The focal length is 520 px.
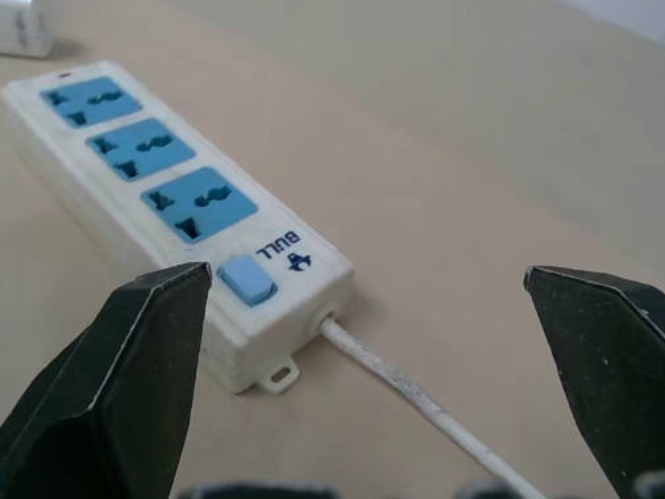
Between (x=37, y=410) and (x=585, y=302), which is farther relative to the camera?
(x=585, y=302)

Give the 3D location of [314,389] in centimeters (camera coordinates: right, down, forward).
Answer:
(-0.7, 5.1, 19.3)

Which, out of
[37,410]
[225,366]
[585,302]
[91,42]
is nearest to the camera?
[37,410]

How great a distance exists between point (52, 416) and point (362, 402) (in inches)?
5.73

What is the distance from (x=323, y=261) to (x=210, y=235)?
0.140ft

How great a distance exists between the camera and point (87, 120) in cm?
22.4

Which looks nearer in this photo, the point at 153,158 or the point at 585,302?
the point at 585,302

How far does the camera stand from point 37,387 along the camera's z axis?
2.41 inches

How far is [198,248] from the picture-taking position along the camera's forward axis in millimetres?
185

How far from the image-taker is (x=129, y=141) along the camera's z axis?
21.9 centimetres

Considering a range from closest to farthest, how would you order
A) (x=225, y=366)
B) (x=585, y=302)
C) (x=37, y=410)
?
(x=37, y=410) → (x=585, y=302) → (x=225, y=366)

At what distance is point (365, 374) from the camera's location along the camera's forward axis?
0.199 metres

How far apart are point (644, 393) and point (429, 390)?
131 mm

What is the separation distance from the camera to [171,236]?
0.187 meters

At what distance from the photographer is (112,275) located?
0.715 feet

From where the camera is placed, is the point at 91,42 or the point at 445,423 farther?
the point at 91,42

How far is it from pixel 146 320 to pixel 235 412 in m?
0.122

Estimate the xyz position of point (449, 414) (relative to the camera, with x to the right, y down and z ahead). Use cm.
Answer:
(4.2, 5.9, 19.0)

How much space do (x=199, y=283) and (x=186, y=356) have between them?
0.55 inches

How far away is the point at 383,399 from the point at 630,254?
0.581ft

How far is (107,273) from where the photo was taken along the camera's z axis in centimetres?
21.8

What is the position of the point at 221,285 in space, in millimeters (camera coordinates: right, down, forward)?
(-37, 12, 176)

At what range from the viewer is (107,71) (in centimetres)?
25.2
